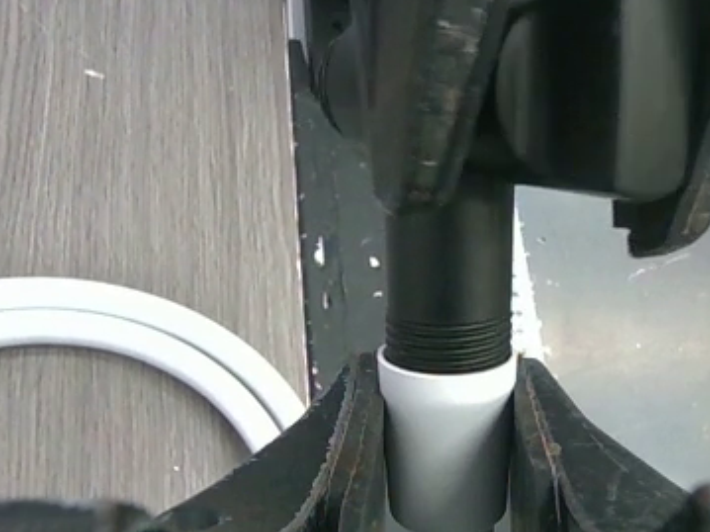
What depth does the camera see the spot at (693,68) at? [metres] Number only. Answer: 0.088
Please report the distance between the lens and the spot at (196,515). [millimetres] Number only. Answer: 76
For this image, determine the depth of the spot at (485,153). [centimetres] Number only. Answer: 10.3
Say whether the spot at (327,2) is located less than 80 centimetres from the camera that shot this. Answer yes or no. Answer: yes
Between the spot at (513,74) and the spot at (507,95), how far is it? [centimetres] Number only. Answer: 0.3
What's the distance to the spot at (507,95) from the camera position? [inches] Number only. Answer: 3.8
